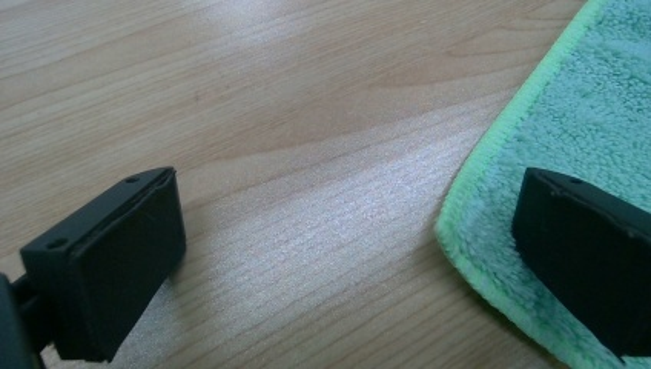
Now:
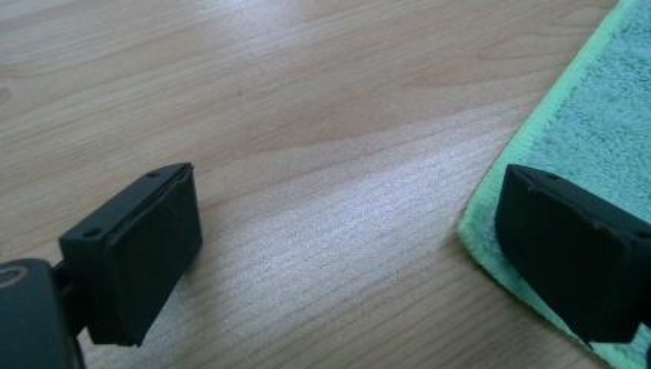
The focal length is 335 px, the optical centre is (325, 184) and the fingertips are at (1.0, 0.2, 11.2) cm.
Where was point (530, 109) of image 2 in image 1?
[501, 107]
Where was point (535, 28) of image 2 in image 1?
[507, 22]
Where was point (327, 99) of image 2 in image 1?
[289, 102]
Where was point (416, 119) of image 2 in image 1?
[381, 121]
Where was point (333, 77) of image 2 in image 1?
[295, 79]
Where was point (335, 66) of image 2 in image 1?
[297, 68]
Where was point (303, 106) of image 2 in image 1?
[263, 111]
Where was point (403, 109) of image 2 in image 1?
[367, 112]
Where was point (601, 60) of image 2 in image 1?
[574, 54]
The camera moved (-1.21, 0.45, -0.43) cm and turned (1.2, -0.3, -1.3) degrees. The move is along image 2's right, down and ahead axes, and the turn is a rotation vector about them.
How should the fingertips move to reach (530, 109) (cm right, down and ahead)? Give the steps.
In image 1: (501, 107)
Lens distortion: small
Without the rotation = (501, 107) rotated by (-1.2, 0.3, 1.3) degrees = (504, 118)
Parallax in x = 504 - 530 = -26 px
Pixels from centre = 504 - 325 = 179 px
Depth = (focal length · move right - pixels from centre · move ahead) / parallax = (335 · (-1.21) - 179 · (-0.43)) / (-26) = (-405.35 - (-76.97)) / (-26) = -328.38 / (-26) = 12.6 cm
Right of the camera = (x - centre x) · depth / focal length = (530 - 325) · 12.6 / 335 = 7.7 cm
Down from the camera = (y - centre y) · depth / focal length = (109 - 184) · 12.6 / 335 = -2.8 cm
Offset = (right, down, depth) - fingertips = (7.7, -2.8, 12.6) - (1.0, 0.2, 11.2) = (6.7, -3.0, 1.4) cm
If I closed now, would that point be between the fingertips? no
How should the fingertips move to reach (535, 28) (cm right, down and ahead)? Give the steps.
In image 1: (507, 22)
Lens distortion: small
Without the rotation = (507, 22) rotated by (-1.2, 0.3, 1.3) degrees = (511, 34)
Parallax in x = 511 - 535 = -24 px
Pixels from centre = 511 - 325 = 186 px
Depth = (focal length · move right - pixels from centre · move ahead) / parallax = (335 · (-1.21) - 186 · (-0.43)) / (-24) = (-405.35 - (-79.98)) / (-24) = -325.37 / (-24) = 13.6 cm
Right of the camera ≈ 8.7 cm
Down from the camera ≈ -6.4 cm
Offset = (right, down, depth) - fingertips = (8.7, -6.4, 13.6) - (1.0, 0.2, 11.2) = (7.7, -6.6, 2.4) cm
If I closed now, would that point be between the fingertips? no
